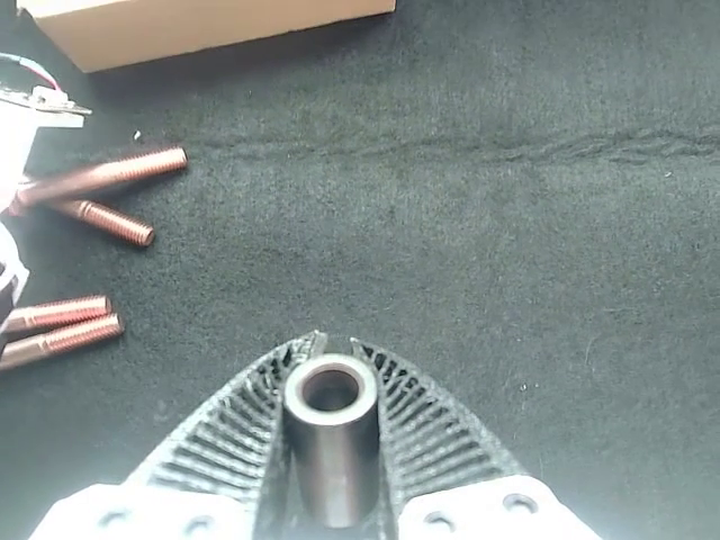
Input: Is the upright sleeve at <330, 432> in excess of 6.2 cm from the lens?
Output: Yep.
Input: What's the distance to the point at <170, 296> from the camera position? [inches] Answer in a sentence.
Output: Relative to the camera, the point at <170, 296> sits at a depth of 8.8 in.
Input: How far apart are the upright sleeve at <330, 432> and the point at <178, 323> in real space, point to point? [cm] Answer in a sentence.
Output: The segment joining the upright sleeve at <330, 432> and the point at <178, 323> has a length of 14.1 cm.
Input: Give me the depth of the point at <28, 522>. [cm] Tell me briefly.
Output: The point at <28, 522> sits 19.9 cm from the camera.
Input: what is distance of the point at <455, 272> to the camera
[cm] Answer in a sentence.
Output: The point at <455, 272> appears at a camera distance of 22.8 cm.
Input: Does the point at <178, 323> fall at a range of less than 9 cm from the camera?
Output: Nope.
